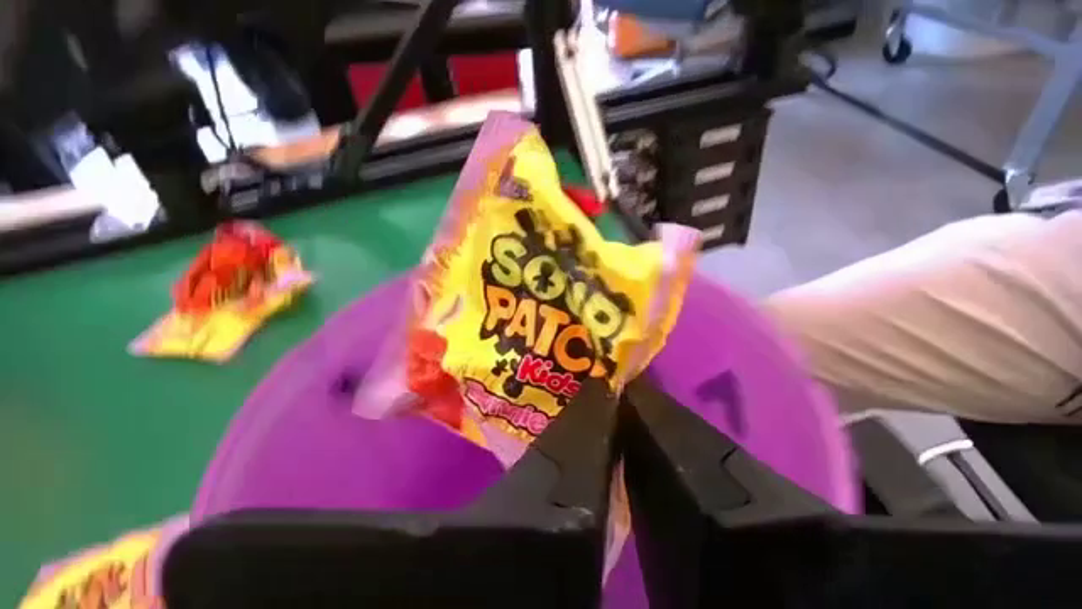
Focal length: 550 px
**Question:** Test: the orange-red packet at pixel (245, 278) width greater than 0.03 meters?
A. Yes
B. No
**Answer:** A

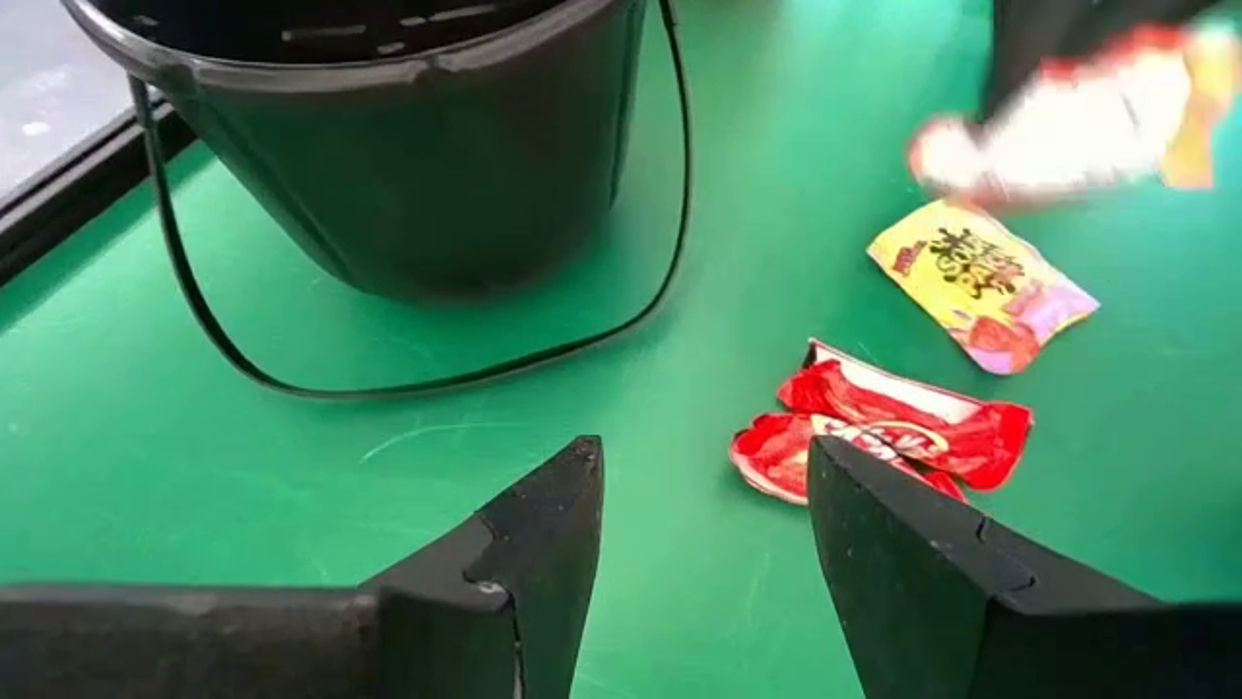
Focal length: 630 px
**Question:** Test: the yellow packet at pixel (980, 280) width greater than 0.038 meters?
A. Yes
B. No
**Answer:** A

